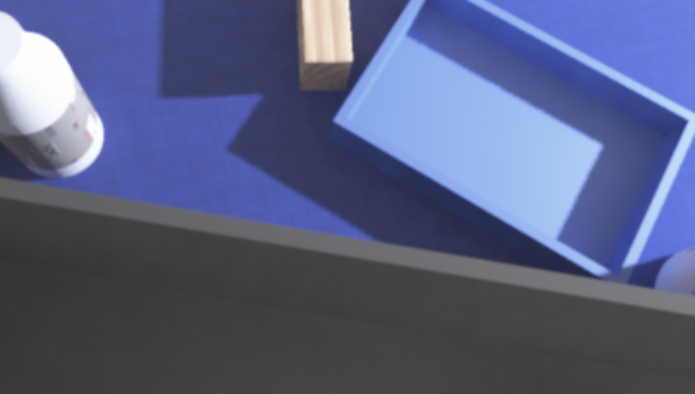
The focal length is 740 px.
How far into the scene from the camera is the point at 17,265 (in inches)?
15.41

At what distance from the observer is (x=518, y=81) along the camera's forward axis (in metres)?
0.452

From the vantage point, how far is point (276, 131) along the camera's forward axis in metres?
0.430

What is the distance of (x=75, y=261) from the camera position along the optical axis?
35.1cm

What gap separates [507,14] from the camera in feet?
1.420

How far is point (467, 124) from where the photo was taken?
0.441m

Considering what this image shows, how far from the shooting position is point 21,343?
0.382 meters

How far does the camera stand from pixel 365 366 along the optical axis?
0.398m
